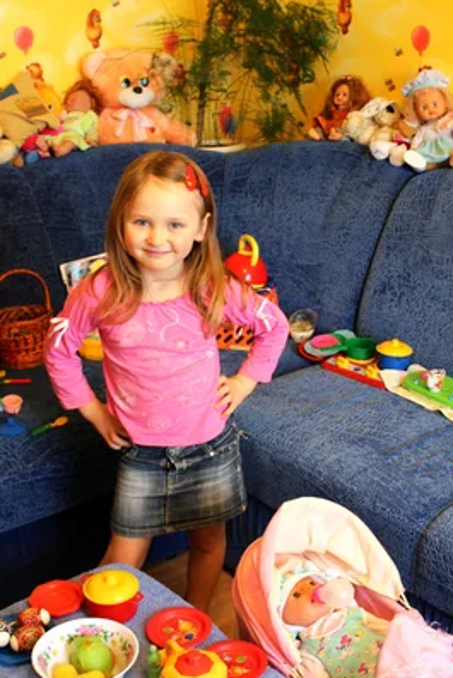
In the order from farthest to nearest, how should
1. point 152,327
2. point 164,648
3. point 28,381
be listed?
point 28,381 → point 152,327 → point 164,648

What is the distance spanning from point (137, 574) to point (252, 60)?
6.35 ft

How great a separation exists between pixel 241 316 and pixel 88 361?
0.77 meters

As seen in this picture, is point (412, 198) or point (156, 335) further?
point (412, 198)

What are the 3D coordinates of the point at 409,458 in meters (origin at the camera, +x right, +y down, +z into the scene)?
(0.39, 0.25, 1.88)

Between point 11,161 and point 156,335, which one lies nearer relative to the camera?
point 156,335

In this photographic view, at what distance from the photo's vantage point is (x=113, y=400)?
175cm

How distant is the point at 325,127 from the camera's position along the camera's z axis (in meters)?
2.84

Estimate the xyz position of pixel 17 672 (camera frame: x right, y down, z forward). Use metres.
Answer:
(-0.31, 0.49, 1.30)

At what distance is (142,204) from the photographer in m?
1.53

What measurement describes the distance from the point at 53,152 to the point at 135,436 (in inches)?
50.1

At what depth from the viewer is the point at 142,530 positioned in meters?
1.78

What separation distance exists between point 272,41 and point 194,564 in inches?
68.9

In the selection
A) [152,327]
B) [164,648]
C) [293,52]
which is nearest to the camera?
[164,648]

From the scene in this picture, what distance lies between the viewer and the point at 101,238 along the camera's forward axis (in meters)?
2.66

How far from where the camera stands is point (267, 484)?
2000 millimetres

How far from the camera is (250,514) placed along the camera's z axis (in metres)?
2.10

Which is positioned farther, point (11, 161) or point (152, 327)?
point (11, 161)

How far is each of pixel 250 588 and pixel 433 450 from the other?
0.62m

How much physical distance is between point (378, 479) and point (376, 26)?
1.61 metres

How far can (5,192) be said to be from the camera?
2519mm

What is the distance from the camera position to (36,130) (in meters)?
2.73

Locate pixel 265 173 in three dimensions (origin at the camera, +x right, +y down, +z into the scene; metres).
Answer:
(0.12, -0.52, 2.77)
